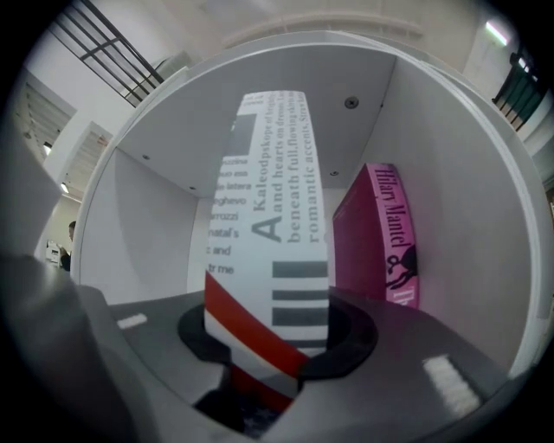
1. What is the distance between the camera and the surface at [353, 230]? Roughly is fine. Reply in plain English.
The camera sees the surface at [353, 230] at a depth of 5 inches.
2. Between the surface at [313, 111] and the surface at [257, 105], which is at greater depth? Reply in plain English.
Out of the surface at [313, 111] and the surface at [257, 105], the one further from the camera is the surface at [313, 111].
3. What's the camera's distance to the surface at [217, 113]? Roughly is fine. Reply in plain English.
In camera coordinates, the surface at [217, 113] has a depth of 4 inches.
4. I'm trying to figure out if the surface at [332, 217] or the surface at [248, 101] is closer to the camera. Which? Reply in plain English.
Checking the surface at [332, 217] against the surface at [248, 101], the one with less depth is the surface at [248, 101].
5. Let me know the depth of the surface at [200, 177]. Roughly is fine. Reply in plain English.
The range from the camera to the surface at [200, 177] is 9 inches.
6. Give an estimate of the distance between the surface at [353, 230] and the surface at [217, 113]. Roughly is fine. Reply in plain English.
From the surface at [353, 230] to the surface at [217, 113] it is 8 inches.
